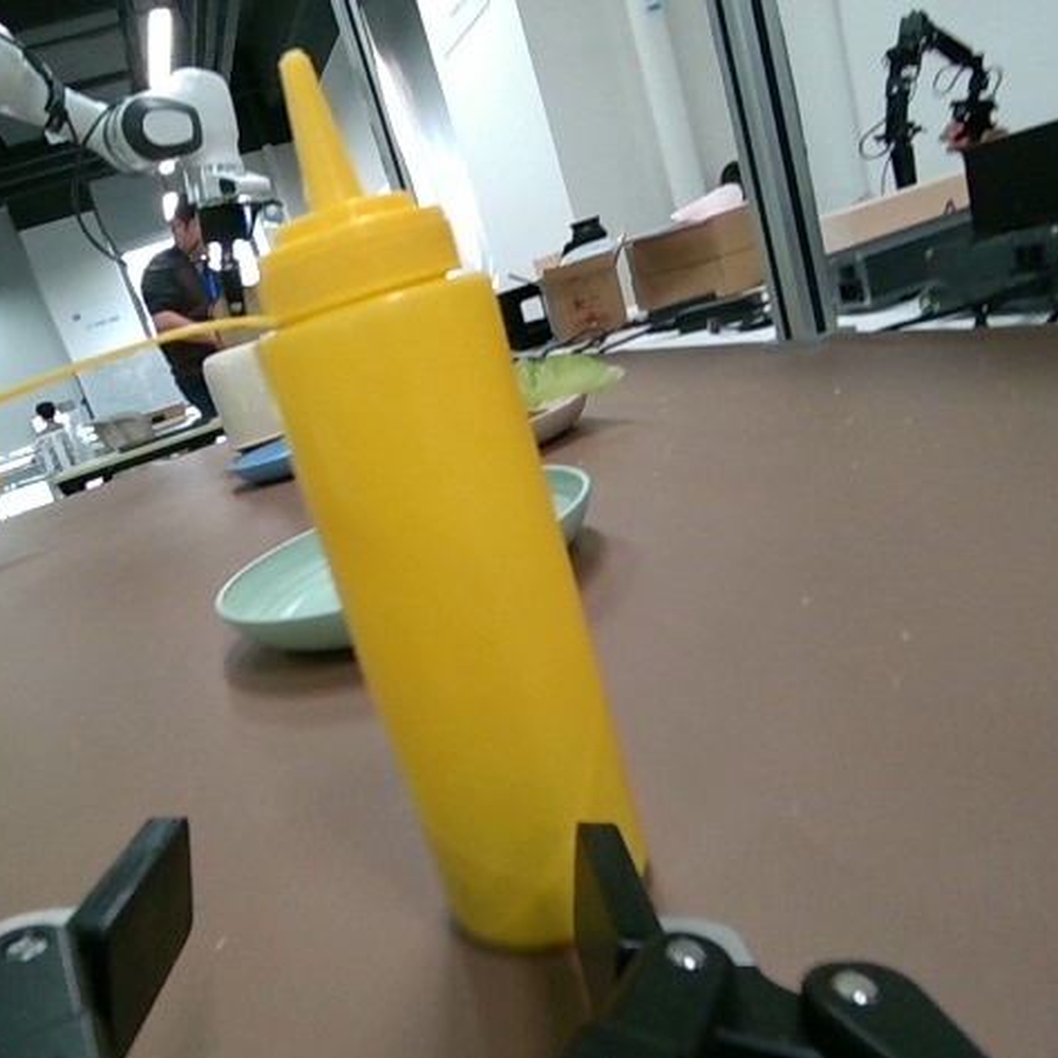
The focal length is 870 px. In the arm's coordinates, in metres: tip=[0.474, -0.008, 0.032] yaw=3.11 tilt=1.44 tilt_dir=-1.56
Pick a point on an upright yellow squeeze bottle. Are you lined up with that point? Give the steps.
Upright yellow squeeze bottle: at (439, 605)
Where the gripper would land if lowered straight down: (448, 1008)
Error right in the picture ≈ 0.024 m
Error up in the picture ≈ 0.008 m
Picture right, in the arm's axes = (cos(yaw), sin(yaw)) = (cos(3.11), sin(3.11)) = (-1.000, 0.032)
Picture up, in the arm's axes = (-sin(yaw), cos(yaw)) = (-0.032, -1.000)
Move = error right × picture right + error up × picture up = 0.024 × (-1.000, 0.032) + 0.008 × (-0.032, -1.000) = (-0.024, -0.007) m
New position = tip + move = (0.474, -0.008) + (-0.024, -0.007) = (0.450, -0.015) m
Length of the move = √((-0.024)² + (-0.007)²) = 0.025 m
Lined up (within 0.02 m)? 0.025 ≥ 0.02, so no
